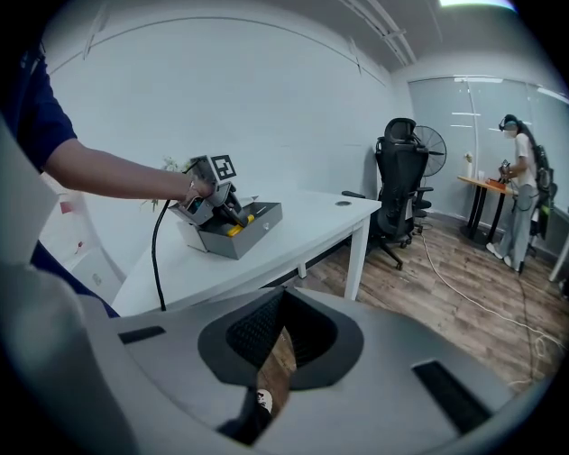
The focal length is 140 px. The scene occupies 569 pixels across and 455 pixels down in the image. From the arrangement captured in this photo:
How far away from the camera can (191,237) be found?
0.35 metres

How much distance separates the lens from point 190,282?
0.778ft

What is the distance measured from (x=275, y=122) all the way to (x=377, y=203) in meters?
0.78

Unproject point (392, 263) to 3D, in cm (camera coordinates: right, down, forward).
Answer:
(103.3, 35.2, 108.7)

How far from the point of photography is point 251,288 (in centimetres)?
27.5

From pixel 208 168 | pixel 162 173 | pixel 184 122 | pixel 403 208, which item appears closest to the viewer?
pixel 162 173

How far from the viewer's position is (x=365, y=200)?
1.706 ft

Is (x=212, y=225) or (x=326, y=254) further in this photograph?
(x=326, y=254)

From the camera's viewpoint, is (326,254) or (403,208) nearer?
(403,208)

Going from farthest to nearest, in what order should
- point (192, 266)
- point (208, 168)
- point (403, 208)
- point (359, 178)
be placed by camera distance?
point (359, 178), point (403, 208), point (192, 266), point (208, 168)

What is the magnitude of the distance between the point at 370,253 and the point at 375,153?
3.960ft

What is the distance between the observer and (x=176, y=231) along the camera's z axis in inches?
21.99

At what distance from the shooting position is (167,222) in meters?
0.60

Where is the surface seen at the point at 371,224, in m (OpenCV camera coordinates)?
(0.710, -0.019, 0.999)

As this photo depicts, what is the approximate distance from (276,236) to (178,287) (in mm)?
256

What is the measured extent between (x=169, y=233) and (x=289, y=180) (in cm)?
78.9

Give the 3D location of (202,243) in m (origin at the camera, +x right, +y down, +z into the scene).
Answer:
(-0.216, 0.044, 0.328)

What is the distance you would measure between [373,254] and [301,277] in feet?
2.59

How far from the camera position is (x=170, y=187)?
20.3 centimetres

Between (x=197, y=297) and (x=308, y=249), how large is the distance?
258 millimetres

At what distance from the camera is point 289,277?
3.961 ft

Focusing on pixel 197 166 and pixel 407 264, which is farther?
pixel 407 264

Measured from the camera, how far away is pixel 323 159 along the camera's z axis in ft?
3.37
